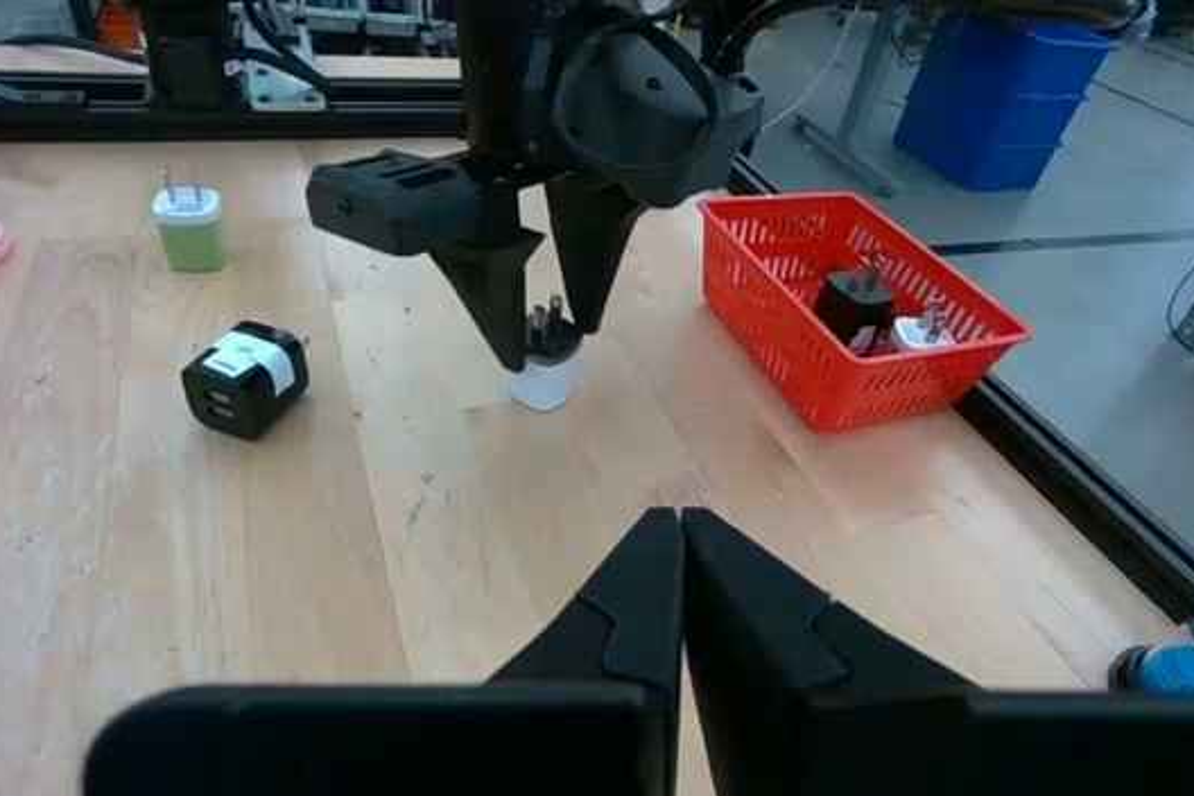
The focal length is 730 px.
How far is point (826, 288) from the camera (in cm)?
39.8
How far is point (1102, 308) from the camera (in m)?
2.301
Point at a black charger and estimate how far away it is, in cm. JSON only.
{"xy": [247, 376], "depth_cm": 28.9}
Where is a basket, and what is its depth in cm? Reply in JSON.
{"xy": [779, 238], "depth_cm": 43.9}
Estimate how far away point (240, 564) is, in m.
0.261
